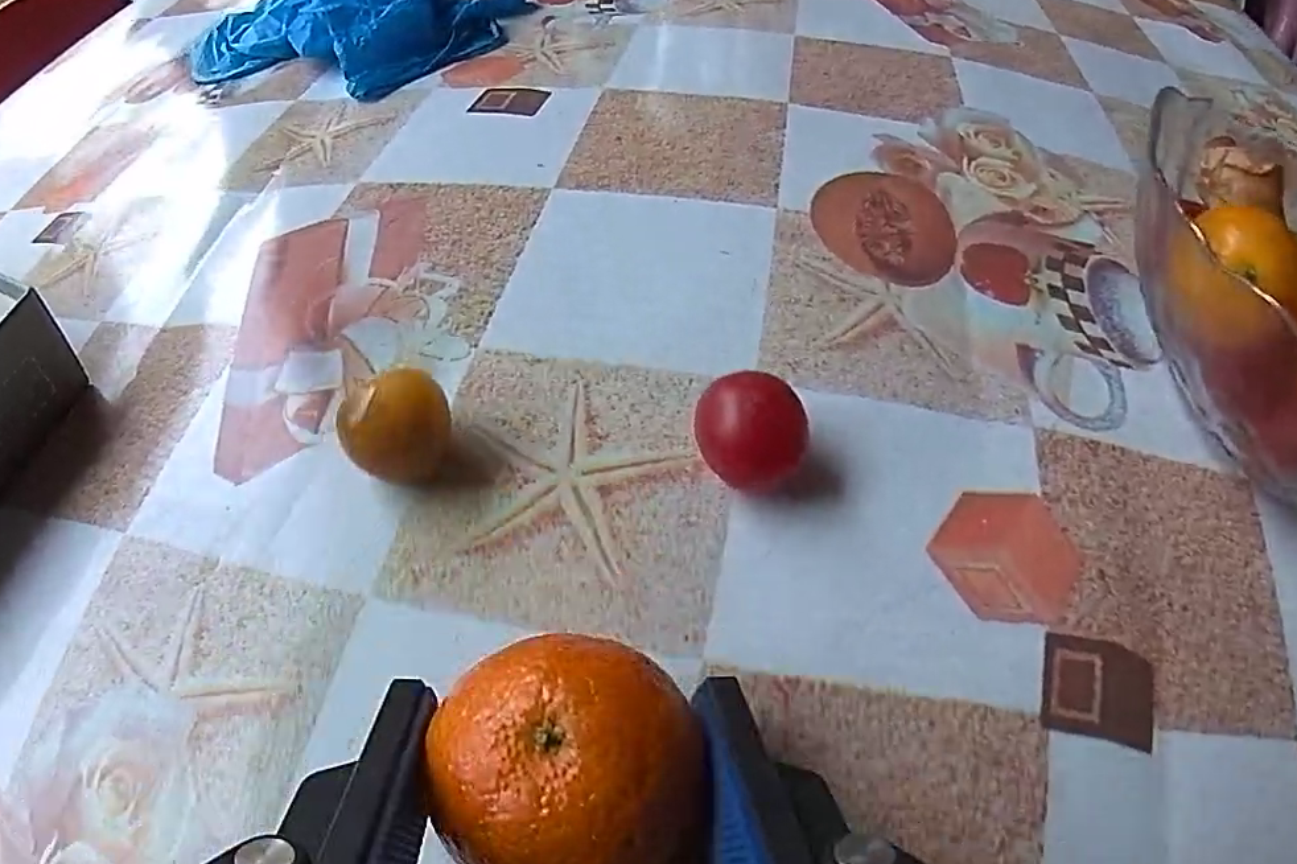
Hey, quick one: is the large orange at 561,751 or the yellow fruit at 392,416 the smaller object in real life? Answer in JSON. -> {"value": "yellow fruit"}
In image coordinates, must the blue cloth at 378,11 move up or down to reach the yellow fruit at 392,416? Answer in JSON. -> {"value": "down"}
Look at the red tomato at 752,423. Is the blue cloth at 378,11 farther from the camera than that, or closer? Answer in JSON. -> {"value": "farther"}
Which side of the image should the yellow fruit at 392,416 move toward to become horizontally centred? Answer in JSON. -> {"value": "right"}
